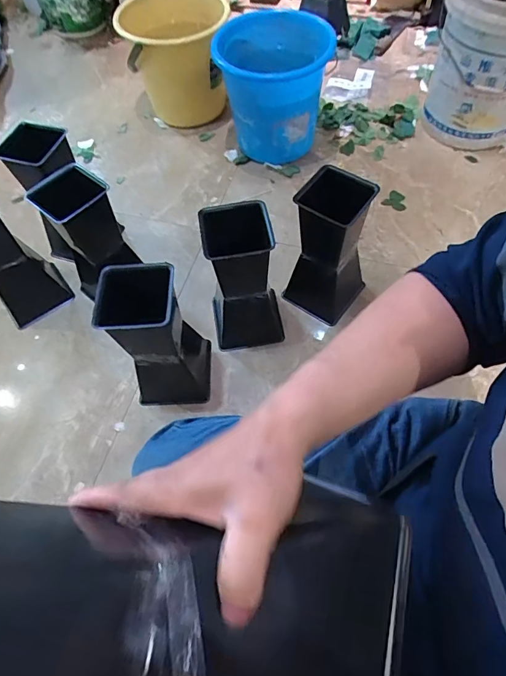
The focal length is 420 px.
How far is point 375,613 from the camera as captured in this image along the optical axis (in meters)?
0.257

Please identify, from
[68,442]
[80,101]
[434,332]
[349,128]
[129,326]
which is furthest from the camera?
[80,101]

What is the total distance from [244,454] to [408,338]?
5.57 inches

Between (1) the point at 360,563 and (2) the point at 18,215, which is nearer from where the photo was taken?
(1) the point at 360,563

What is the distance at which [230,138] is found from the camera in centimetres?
126.8

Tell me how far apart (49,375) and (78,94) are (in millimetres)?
1061

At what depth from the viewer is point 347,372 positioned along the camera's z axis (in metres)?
0.279

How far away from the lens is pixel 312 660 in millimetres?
238

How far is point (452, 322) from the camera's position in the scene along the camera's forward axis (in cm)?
30.8

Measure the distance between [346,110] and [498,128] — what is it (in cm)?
42.9

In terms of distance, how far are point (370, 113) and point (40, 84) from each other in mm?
1145

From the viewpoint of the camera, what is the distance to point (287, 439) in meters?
0.254

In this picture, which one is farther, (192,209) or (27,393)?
(192,209)

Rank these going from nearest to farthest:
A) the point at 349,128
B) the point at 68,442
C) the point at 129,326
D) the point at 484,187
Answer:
the point at 129,326
the point at 68,442
the point at 484,187
the point at 349,128

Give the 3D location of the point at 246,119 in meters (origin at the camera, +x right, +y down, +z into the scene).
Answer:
(-0.015, -0.576, 1.088)

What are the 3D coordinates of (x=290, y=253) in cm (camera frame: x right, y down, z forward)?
(9.5, -21.4, 104.6)

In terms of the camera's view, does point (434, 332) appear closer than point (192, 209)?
Yes

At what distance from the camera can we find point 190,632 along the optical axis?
0.209 m

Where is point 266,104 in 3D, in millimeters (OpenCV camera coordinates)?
(34, -578, 1019)

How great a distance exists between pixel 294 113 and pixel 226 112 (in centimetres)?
38.4

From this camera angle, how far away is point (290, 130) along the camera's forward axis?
1.087 meters

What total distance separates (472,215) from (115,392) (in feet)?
3.123

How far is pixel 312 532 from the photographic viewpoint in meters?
0.256
